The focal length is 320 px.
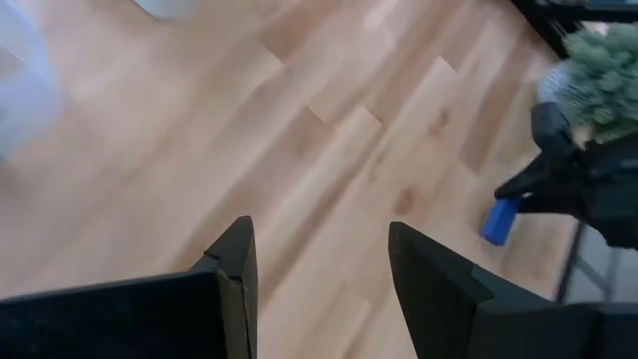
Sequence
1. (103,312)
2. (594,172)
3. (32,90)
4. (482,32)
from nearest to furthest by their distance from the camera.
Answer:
(103,312)
(32,90)
(594,172)
(482,32)

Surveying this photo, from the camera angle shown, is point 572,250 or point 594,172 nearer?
point 594,172

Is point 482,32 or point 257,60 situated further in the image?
point 482,32

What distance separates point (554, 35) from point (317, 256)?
0.530m

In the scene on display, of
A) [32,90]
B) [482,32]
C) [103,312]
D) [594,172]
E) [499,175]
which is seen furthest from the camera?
[482,32]

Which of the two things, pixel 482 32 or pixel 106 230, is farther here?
pixel 482 32

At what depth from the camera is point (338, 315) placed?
305mm

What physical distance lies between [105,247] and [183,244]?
0.056 m

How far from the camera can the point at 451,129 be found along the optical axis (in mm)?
405

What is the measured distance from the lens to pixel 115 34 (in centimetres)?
27.2

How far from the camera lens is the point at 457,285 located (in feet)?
0.214

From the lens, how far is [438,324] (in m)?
0.073

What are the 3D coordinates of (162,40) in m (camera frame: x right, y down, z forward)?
(-0.142, -0.127, 0.287)

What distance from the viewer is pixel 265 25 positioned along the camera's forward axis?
329mm

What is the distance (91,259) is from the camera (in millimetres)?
238

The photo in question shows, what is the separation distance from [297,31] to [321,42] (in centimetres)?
2.8

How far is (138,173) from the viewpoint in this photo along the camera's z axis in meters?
0.261

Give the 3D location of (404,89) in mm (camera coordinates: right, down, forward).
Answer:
(100, -112, 386)

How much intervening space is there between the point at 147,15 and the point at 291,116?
6.11 inches

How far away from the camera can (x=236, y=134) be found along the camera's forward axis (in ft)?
0.978

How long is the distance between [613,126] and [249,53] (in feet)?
1.471

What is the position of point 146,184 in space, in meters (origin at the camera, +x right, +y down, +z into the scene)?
(-0.142, 0.002, 0.261)
